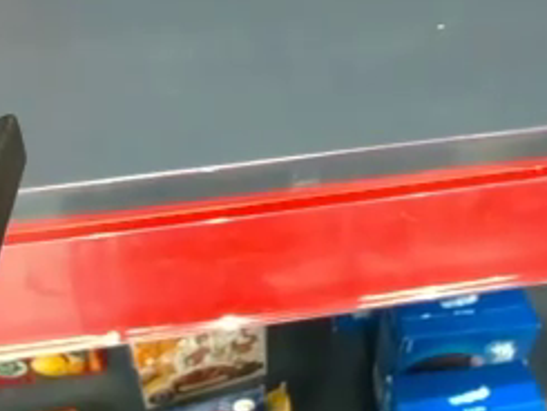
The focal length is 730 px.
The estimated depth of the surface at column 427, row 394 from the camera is 448mm.
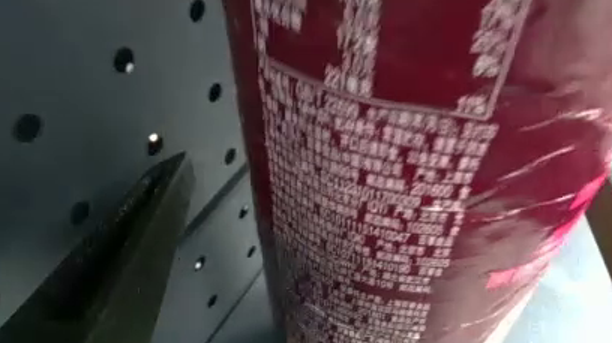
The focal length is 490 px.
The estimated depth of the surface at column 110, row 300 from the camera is 81mm.
